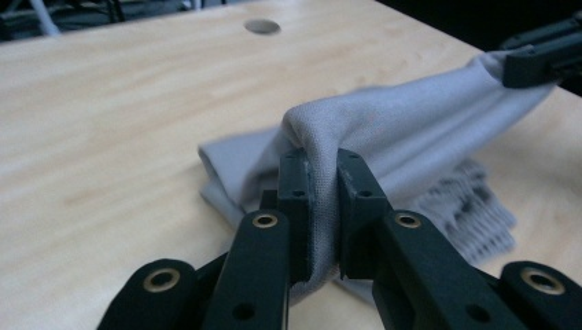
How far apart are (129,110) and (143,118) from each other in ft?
0.06

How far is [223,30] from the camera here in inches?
15.54

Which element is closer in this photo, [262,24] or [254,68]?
[254,68]

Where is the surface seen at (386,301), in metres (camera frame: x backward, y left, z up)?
(-0.067, -0.022, -0.031)

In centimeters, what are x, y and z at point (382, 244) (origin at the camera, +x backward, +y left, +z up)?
(-6.8, -2.1, -1.8)

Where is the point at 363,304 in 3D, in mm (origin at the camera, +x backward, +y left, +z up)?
(-176, -43, -82)

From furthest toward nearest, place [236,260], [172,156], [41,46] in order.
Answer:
[41,46] → [172,156] → [236,260]

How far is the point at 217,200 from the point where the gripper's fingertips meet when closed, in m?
0.11

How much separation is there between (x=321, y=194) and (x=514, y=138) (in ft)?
1.00

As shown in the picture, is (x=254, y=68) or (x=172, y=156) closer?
(x=172, y=156)

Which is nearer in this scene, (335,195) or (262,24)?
(335,195)

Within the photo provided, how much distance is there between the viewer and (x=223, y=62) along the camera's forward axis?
340 mm

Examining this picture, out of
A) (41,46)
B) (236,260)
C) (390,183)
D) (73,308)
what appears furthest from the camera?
(41,46)

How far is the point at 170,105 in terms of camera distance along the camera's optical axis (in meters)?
0.28

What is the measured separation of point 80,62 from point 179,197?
21.8 centimetres

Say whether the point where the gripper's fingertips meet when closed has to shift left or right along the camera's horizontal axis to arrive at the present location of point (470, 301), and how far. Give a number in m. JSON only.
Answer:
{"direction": "right", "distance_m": 0.019}

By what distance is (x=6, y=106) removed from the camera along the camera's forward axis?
25.6cm

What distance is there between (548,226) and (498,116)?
0.12m

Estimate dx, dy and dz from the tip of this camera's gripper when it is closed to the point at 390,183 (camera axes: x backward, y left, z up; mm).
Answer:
(-13, -33, 0)

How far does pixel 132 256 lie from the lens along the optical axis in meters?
0.18

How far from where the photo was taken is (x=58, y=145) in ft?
0.77

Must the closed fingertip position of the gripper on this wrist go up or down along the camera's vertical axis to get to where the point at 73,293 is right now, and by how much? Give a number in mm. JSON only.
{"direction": "down", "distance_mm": 63}

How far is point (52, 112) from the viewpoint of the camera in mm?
258

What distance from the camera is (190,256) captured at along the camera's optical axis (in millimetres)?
184

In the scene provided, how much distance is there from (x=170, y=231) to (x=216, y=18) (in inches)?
13.25

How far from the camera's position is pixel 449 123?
0.16 m

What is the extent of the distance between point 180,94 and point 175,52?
82 mm
